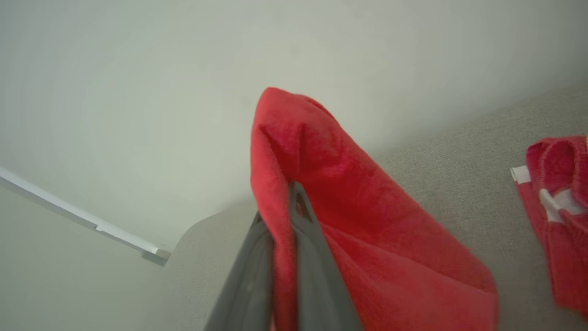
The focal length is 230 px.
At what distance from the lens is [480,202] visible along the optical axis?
0.657 feet

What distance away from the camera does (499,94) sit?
33.9 cm

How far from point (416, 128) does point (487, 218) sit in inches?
10.27

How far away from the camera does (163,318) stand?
45.0 centimetres

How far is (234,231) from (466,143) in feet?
1.340

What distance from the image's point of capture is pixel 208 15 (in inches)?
13.36

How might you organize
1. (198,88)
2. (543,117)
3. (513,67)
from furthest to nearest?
(198,88), (513,67), (543,117)

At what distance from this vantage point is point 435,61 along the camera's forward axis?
33.1 cm

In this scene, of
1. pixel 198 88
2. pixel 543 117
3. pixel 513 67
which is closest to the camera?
pixel 543 117

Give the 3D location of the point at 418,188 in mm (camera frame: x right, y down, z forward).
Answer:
(139, 26, 250)

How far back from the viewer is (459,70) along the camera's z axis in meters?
0.331

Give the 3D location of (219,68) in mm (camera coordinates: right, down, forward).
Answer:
(-131, -172, 400)

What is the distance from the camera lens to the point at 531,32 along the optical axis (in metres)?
0.276

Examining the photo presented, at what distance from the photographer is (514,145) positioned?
0.212 meters

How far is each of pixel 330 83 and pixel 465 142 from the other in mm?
223

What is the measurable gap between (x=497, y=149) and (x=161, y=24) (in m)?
0.491

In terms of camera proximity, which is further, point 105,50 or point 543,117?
point 105,50

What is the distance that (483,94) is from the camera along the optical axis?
345mm

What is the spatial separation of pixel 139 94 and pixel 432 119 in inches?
22.74

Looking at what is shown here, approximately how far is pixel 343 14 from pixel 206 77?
0.853 feet

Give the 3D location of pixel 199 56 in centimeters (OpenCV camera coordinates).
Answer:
(-16.4, -18.9, 39.0)

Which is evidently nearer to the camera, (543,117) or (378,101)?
(543,117)

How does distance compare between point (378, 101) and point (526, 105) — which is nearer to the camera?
point (526, 105)
